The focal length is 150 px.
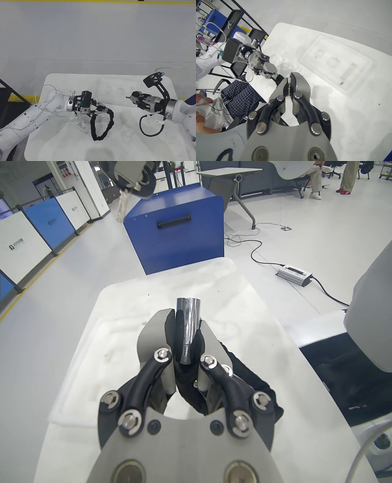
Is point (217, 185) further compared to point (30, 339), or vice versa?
point (217, 185)

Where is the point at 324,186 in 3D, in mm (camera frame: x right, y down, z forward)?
(3527, -3571, 3257)

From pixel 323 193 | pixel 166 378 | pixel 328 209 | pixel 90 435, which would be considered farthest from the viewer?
pixel 323 193

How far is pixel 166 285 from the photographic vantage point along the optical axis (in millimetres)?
589

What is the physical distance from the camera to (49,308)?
1.832 meters

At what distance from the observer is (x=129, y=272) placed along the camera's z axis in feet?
6.656

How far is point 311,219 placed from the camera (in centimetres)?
211.5

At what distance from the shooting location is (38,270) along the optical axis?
2890 millimetres

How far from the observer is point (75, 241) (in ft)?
12.282

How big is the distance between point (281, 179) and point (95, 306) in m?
4.846

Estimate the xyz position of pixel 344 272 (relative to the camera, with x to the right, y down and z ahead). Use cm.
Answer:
(149.9, -49.6, 128.3)

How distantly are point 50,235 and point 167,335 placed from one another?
16.646 ft

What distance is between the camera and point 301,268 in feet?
4.691

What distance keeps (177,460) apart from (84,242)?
4.731 m

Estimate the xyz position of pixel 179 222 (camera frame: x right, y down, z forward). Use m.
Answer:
(-0.032, -0.408, 0.571)

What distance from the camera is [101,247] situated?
2924 millimetres

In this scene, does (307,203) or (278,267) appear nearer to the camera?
(278,267)

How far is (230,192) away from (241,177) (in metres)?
0.200

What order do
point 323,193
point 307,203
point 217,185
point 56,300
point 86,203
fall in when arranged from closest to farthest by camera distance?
1. point 56,300
2. point 217,185
3. point 307,203
4. point 323,193
5. point 86,203

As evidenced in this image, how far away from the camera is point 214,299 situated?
18.85 inches

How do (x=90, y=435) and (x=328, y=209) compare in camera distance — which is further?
(x=328, y=209)

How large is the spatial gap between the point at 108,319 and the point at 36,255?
4092 millimetres

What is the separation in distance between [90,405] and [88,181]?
6.811 metres
